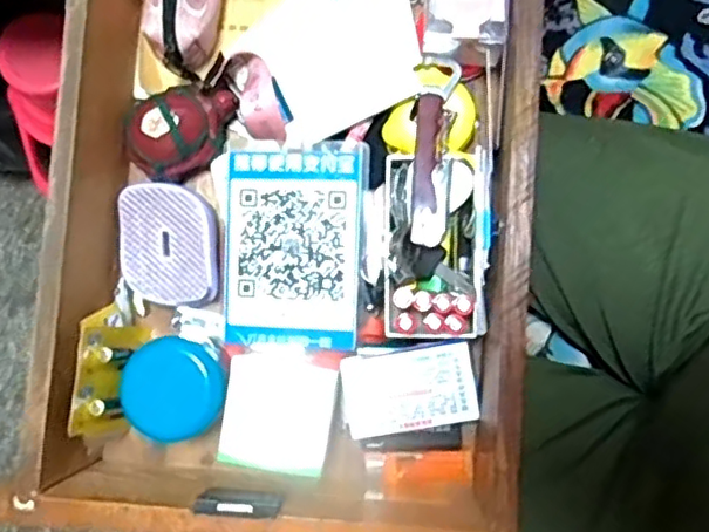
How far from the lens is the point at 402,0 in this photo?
20.01 inches

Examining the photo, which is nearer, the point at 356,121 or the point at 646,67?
the point at 356,121

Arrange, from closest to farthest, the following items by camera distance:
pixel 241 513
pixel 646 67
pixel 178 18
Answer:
pixel 241 513
pixel 178 18
pixel 646 67

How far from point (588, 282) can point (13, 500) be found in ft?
1.44

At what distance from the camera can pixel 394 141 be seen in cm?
51.7

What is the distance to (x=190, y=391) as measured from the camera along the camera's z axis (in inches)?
19.36

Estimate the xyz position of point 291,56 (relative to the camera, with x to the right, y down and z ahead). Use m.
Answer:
(-0.046, -0.152, 0.529)

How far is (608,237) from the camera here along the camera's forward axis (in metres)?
0.57

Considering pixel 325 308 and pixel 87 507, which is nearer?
pixel 87 507

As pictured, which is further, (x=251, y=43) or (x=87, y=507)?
(x=251, y=43)

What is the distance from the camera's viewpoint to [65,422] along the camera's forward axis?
0.46 meters

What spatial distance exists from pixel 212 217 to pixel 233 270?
0.04 m

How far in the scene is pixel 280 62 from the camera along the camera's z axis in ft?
1.74

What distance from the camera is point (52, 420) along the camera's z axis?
17.75 inches

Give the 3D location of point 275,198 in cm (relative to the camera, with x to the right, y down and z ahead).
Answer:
(-5.6, -4.8, 51.5)

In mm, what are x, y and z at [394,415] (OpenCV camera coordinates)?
(28, 103, 503)

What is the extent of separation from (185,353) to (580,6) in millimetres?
482

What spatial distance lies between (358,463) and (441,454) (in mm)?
60

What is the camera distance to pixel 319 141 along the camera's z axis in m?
0.52

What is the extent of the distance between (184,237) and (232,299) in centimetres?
5.6

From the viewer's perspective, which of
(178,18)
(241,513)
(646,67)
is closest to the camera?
(241,513)

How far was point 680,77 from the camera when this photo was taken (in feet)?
2.11

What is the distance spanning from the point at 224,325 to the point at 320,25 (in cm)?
22.7
